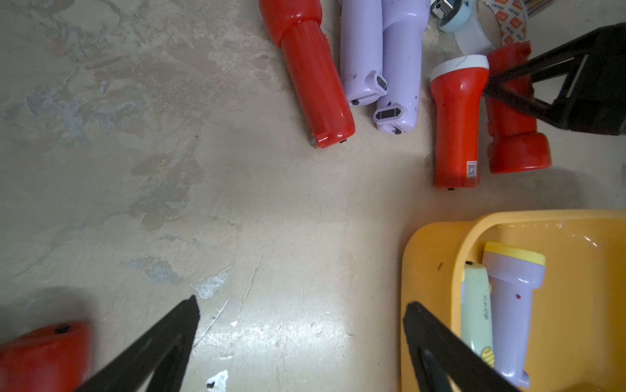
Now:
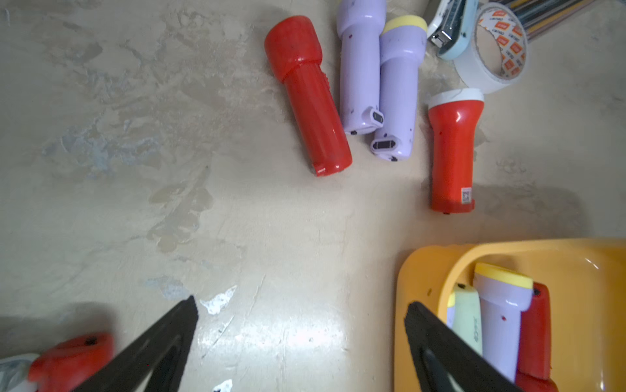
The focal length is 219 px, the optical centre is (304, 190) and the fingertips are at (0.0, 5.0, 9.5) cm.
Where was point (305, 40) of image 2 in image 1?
out of view
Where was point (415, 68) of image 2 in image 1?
[419, 33]
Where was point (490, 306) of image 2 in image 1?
[501, 284]
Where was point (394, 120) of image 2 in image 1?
[398, 88]
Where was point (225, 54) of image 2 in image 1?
[215, 14]
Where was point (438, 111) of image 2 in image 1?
[441, 82]
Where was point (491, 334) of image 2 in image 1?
[502, 313]
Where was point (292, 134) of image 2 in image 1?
[289, 103]
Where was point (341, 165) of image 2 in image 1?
[343, 134]
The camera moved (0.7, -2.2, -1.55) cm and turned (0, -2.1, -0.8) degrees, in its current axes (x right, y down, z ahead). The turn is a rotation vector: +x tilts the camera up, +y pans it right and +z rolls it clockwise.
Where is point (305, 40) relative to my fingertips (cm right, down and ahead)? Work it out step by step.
Match in image 1: out of view, so can't triangulate
Estimated depth: about 17.6 cm
Right of the camera: about 0.1 cm
Down from the camera: about -11.3 cm
From the fingertips = (right, down, depth) - fingertips = (0.1, -11.3, 17.6) - (0.0, 5.0, 9.5) = (0.1, -16.3, 8.1) cm
Would the fingertips close on that exact spot? no
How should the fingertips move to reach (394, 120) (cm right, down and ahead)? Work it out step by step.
Match in image 1: (398, 88)
Lens distortion: small
With the camera's turn undone = (398, 88) rotated by (0, 2.1, 0.8) degrees = (409, 88)
Shift in y = 88 - 120 = -32 px
Pixels from centre = 88 - 190 = -102 px
Depth = (focal length * move down - pixels from centre * move ahead) / shift = (219 * (-2.2) - (-102) * (-1.55)) / (-32) = (-481.8 - 158.1) / (-32) = -639.9 / (-32) = 20.0 cm
Right of the camera: about 8.2 cm
Down from the camera: about -6.0 cm
From the fingertips = (right, down, depth) - fingertips = (8.2, -6.0, 20.0) - (0.0, 5.0, 9.5) = (8.2, -11.0, 10.5) cm
Would the fingertips close on that exact spot? no
